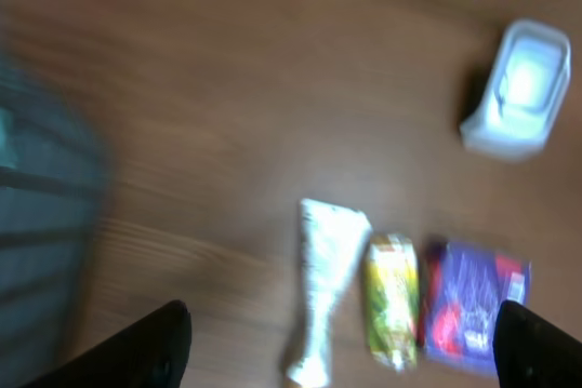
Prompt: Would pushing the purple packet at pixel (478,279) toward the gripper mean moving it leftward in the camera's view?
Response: Yes.

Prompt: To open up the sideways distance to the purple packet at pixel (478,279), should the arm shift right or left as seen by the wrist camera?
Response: Left.

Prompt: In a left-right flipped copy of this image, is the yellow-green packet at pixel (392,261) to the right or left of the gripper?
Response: Left.

